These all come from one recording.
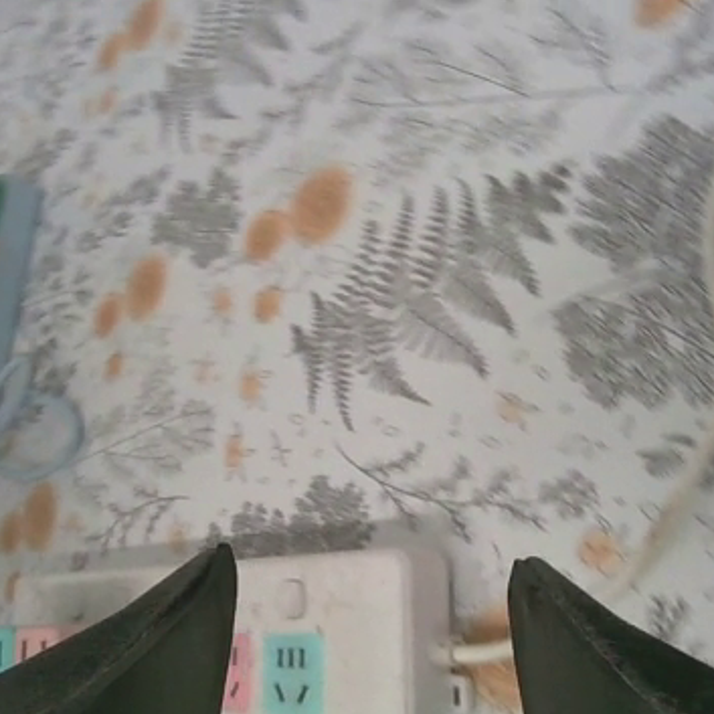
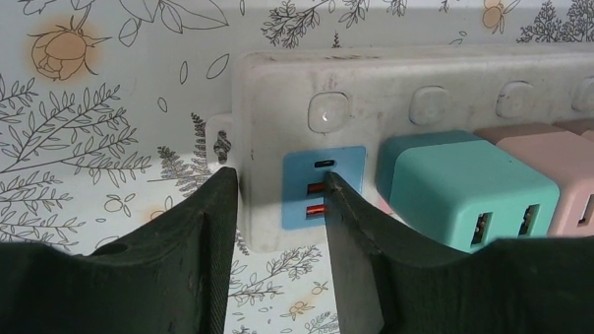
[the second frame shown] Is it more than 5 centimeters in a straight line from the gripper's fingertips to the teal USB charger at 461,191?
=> yes
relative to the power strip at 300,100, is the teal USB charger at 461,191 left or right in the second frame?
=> right
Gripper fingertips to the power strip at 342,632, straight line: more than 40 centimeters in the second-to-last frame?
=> no
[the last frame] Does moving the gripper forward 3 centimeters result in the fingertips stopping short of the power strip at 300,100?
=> no
